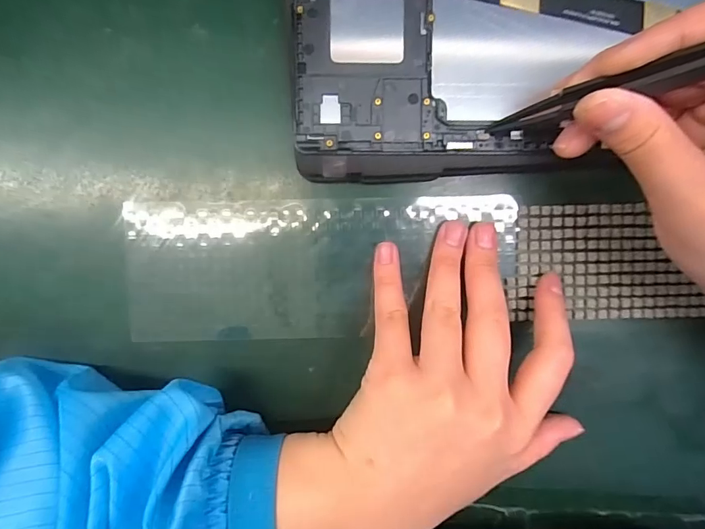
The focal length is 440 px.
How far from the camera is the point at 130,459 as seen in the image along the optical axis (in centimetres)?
16.6

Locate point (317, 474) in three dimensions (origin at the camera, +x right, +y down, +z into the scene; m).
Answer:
(-0.014, 0.085, 0.178)

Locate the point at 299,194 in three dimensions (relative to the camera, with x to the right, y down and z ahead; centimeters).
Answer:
(-2.6, -3.5, 21.8)

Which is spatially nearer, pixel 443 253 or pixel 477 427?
pixel 477 427

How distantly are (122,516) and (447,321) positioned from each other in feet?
0.485

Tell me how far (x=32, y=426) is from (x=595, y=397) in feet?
0.875

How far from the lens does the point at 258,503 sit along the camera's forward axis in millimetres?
173

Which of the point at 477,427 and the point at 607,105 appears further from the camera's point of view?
the point at 477,427

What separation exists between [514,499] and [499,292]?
0.386ft

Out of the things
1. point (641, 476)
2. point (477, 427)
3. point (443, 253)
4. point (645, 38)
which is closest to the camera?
point (645, 38)

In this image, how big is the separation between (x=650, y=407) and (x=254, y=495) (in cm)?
20.8

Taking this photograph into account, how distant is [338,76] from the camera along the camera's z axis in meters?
0.189

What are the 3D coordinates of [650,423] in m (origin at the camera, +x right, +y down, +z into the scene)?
(0.160, 0.085, 0.235)

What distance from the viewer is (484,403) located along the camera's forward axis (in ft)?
0.582

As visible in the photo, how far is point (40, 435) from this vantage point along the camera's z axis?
18.4 cm

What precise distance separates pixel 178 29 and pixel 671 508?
355 mm

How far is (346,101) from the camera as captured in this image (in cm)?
19.0

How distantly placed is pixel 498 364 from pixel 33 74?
0.844ft

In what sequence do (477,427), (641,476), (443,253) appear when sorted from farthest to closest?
(641,476)
(443,253)
(477,427)

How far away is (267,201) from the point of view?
21.8cm

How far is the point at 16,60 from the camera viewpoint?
8.42 inches

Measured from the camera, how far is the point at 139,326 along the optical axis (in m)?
0.224

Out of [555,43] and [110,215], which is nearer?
[555,43]
